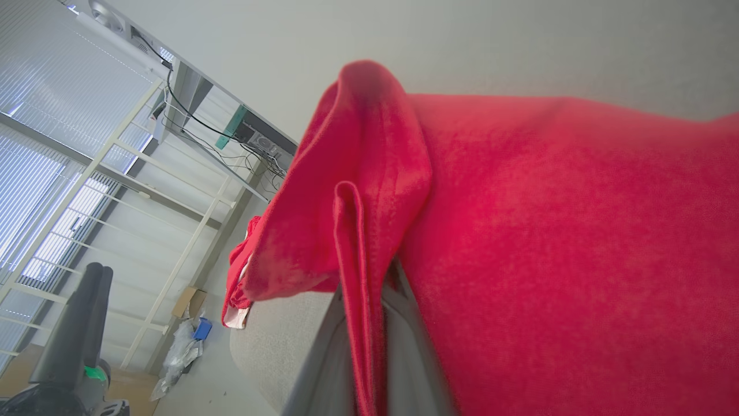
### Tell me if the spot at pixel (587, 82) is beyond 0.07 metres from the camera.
yep

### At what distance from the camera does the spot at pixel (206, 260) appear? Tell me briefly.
Estimated at 2.264 metres.

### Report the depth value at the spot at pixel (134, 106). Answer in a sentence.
I'd estimate 1.968 metres.

